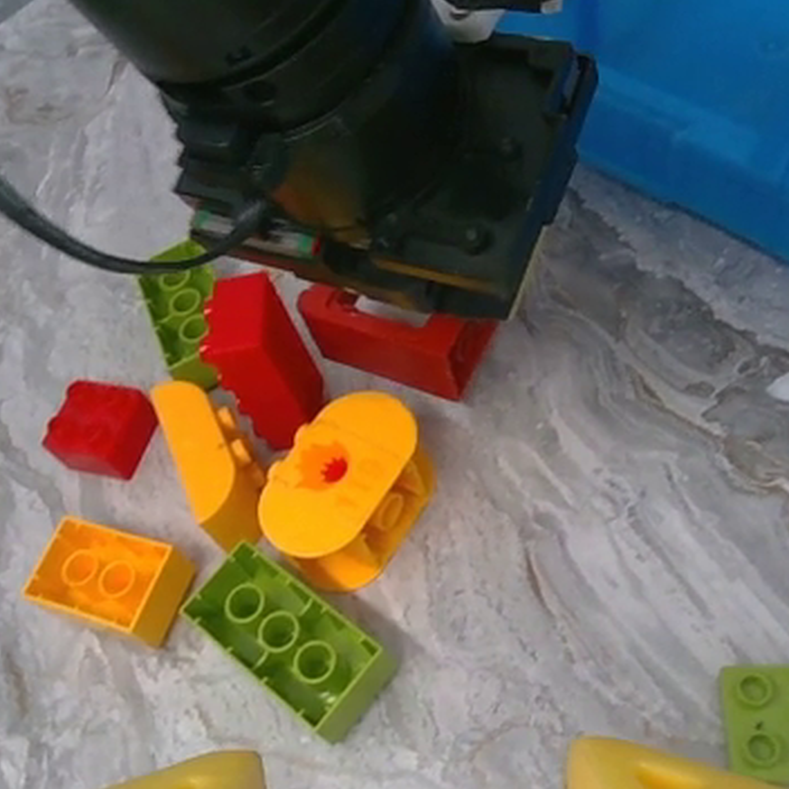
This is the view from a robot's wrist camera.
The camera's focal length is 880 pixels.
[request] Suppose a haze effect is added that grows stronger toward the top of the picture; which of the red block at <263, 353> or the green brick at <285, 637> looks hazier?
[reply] the red block
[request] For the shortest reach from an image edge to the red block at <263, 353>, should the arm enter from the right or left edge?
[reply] left
